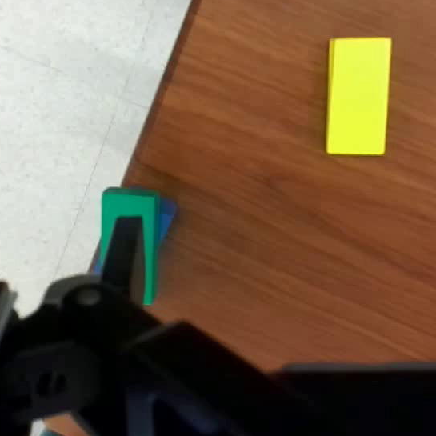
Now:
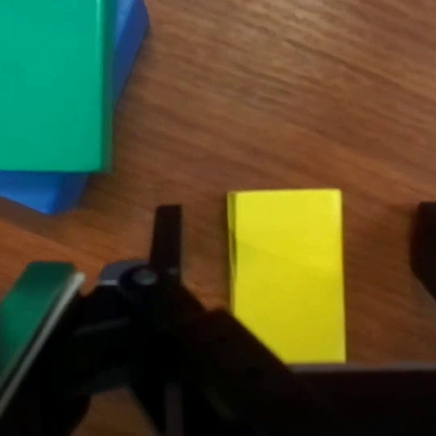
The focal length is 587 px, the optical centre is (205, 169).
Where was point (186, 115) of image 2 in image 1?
[198, 246]
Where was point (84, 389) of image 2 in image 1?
on the gripper
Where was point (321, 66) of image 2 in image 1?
[264, 227]
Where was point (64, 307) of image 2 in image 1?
on the gripper
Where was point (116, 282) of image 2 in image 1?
on the gripper
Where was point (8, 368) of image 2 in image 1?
on the gripper
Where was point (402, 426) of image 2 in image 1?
on the gripper
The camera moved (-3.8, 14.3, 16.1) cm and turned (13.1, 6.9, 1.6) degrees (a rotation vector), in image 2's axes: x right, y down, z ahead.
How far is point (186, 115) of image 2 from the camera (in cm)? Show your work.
Match in image 1: (198, 246)
Lens distortion: small
Without the rotation = (198, 246) rotated by (-13.1, -6.9, -1.6) degrees = (128, 392)
Parallax in y = 392 - 115 = 277 px
Pixels from centre = 392 - 169 = 223 px
Depth = (focal length · move down - pixels from centre · move ahead) / parallax = (587 · 14.3 - 223 · 16.1) / 277 = (8394.1 - 3590.3) / 277 = 4803.8 / 277 = 17.3 cm
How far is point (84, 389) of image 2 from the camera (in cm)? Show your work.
Match in image 1: it moves with the camera, so can't triangulate
Estimated depth ≈ 11.6 cm
